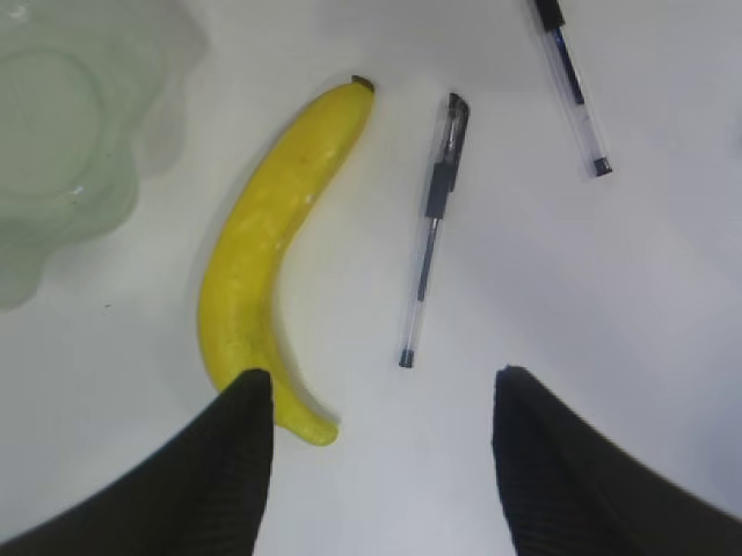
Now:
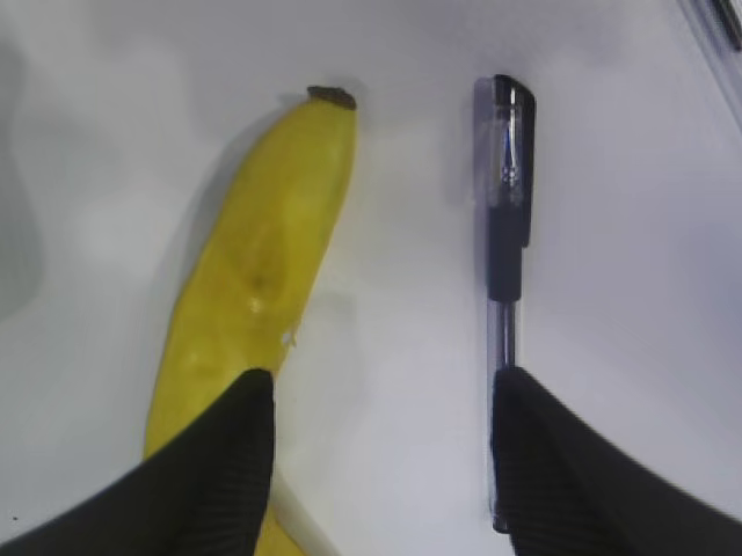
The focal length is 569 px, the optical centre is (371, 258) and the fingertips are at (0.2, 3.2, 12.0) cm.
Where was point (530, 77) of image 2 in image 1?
[469, 98]
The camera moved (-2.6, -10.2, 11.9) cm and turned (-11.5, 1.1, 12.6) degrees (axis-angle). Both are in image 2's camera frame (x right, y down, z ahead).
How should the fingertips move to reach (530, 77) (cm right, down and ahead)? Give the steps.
Same point in image 1: (469, 98)
Lens distortion: small
Without the rotation = (469, 98) rotated by (11.5, -1.1, -12.6) degrees = (412, -52)
Parallax in y = -52 - 77 = -129 px
Pixels from centre = -52 - 258 = -310 px
Depth = (focal length · move down - pixels from centre · move ahead) / parallax = (569 · (-10.2) - (-310) · 11.9) / (-129) = (-5803.8 - (-3689)) / (-129) = -2114.8 / (-129) = 16.4 cm
Right of the camera = (x - centre x) · depth / focal length = (530 - 371) · 16.4 / 569 = 4.6 cm
Down from the camera = (y - centre y) · depth / focal length = (77 - 258) · 16.4 / 569 = -5.2 cm
Offset = (right, down, depth) - fingertips = (4.6, -5.2, 16.4) - (0.2, 3.2, 12.0) = (4.4, -8.4, 4.4) cm
Between the fingers? no
